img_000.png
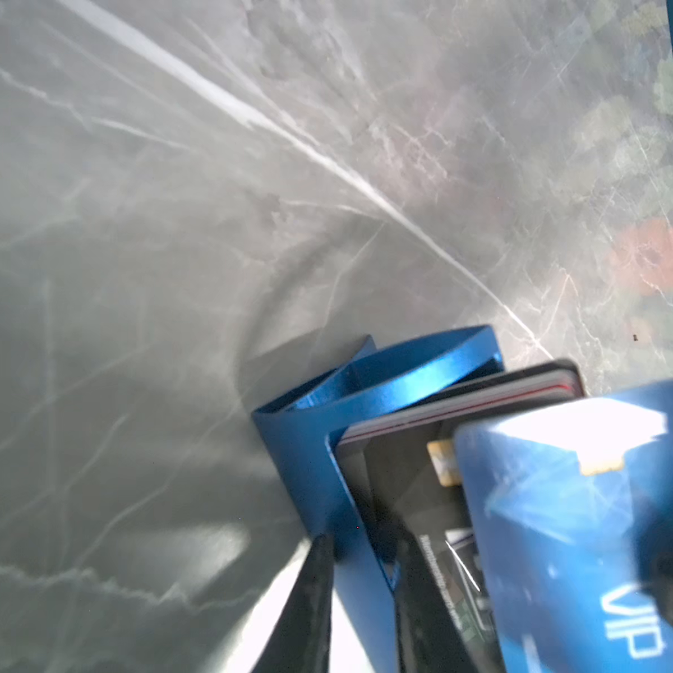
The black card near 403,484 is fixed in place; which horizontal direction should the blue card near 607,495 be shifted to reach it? left
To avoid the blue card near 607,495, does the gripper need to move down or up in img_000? down
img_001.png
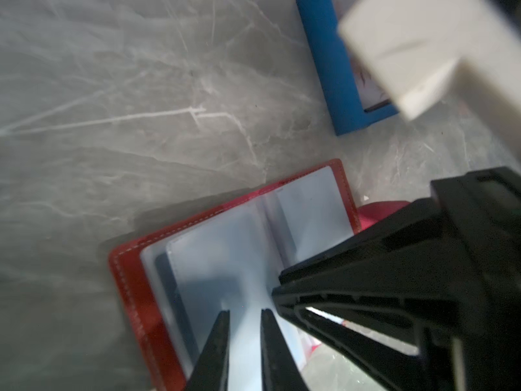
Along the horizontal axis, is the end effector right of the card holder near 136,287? Yep.
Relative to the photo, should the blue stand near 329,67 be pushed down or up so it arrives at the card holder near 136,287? down
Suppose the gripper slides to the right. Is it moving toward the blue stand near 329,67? Yep.
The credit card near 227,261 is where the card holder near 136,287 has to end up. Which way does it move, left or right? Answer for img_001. right
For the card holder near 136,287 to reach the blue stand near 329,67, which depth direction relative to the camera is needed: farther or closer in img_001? farther
